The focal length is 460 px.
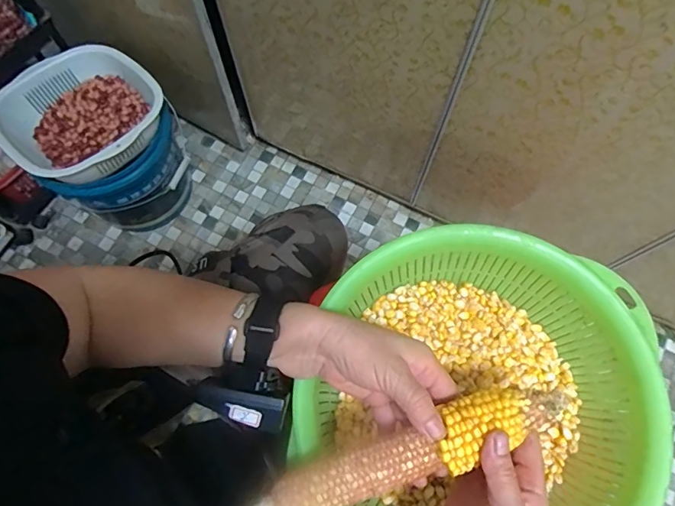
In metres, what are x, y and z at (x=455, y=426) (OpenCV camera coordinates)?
(0.087, 0.128, 0.337)

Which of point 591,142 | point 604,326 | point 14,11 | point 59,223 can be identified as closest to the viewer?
point 604,326

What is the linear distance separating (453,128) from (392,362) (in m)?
0.514

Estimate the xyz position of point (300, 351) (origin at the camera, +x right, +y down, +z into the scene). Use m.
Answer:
(-0.029, 0.078, 0.368)

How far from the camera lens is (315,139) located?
1.138 m

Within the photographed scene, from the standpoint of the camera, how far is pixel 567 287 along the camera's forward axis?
436 mm

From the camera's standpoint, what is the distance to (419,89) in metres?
0.708

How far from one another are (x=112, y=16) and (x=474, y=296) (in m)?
0.939

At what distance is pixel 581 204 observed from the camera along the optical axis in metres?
0.762

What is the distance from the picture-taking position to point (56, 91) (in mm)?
911

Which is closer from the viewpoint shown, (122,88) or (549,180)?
(549,180)

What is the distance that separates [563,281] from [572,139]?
297mm

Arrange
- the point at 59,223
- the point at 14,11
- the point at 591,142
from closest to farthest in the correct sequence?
the point at 591,142 < the point at 14,11 < the point at 59,223

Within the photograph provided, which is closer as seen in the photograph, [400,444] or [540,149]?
[400,444]

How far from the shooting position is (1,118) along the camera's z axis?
2.805 ft

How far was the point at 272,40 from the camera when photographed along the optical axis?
2.536 feet

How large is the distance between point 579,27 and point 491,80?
13.4 cm

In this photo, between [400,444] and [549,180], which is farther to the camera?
[549,180]

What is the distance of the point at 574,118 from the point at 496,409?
0.442m

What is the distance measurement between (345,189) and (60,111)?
1.972ft

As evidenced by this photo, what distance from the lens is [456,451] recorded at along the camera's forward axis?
0.333 meters

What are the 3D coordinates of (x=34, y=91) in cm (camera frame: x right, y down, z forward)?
(-56.4, -30.2, 88.2)

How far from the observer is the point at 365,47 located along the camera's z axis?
0.686 m
